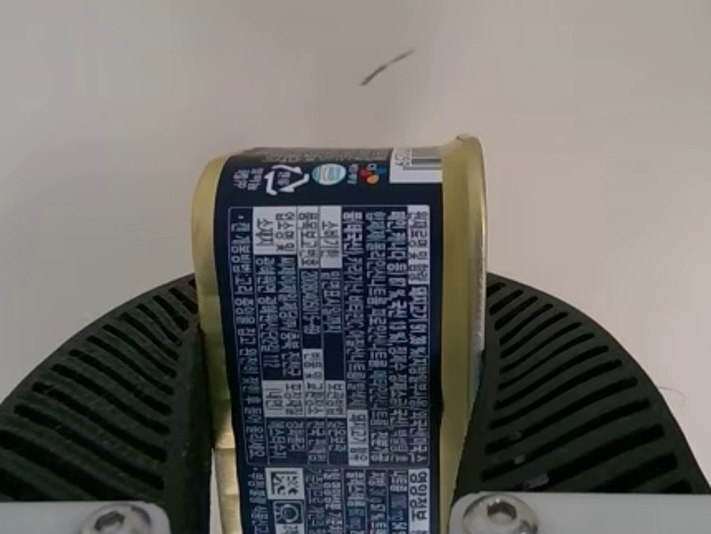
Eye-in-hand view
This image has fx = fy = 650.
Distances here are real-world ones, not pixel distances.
The segment joining the spot at pixel (245,357) and the spot at pixel (465,109) has a length of 0.155 m.
The spot at pixel (465,109) has a depth from the camera of 0.235 m.
Comparing the spot at pixel (219,60) with the spot at pixel (245,357), the object at greater depth is the spot at pixel (219,60).
Out of the spot at pixel (2,519) and the spot at pixel (290,276), the one further from the camera is the spot at pixel (290,276).
